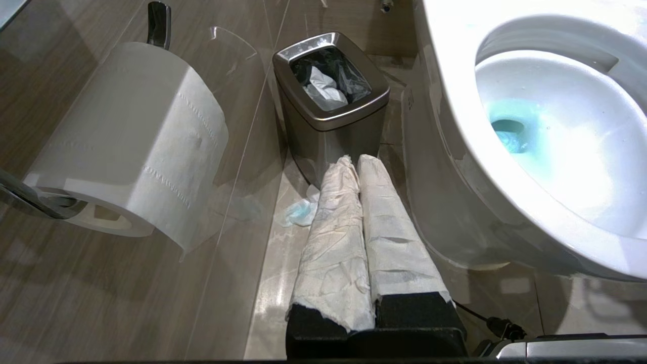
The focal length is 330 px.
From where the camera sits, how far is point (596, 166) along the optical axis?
0.536 m

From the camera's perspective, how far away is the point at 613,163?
518mm

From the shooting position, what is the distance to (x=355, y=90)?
0.709 metres

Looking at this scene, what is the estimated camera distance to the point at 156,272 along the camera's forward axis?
37.0cm

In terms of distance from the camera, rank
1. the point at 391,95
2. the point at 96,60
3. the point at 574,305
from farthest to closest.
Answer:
the point at 391,95 > the point at 574,305 > the point at 96,60

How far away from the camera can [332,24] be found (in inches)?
40.51

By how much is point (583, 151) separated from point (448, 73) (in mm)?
299

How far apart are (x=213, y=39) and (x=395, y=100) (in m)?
0.682

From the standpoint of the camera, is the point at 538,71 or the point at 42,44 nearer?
the point at 42,44

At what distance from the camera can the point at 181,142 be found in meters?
0.210

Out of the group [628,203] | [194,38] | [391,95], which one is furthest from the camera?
[391,95]

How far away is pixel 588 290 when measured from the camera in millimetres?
712

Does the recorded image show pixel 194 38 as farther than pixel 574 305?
No

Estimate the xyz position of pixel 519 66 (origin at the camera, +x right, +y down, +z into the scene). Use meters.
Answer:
(0.354, -0.220, 0.594)

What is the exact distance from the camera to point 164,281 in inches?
15.18

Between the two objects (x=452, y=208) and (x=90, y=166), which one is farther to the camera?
(x=452, y=208)

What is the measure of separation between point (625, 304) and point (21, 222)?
994 mm

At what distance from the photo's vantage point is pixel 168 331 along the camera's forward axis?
40.7cm

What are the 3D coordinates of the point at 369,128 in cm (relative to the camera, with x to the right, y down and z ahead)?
(8.9, -12.0, 66.1)

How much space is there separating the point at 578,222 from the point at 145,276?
47.5 cm

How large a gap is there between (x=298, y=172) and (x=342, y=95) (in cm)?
24.7

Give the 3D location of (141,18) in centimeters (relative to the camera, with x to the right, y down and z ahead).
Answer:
(-16.7, -15.4, 29.5)

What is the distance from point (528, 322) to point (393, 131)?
0.572m
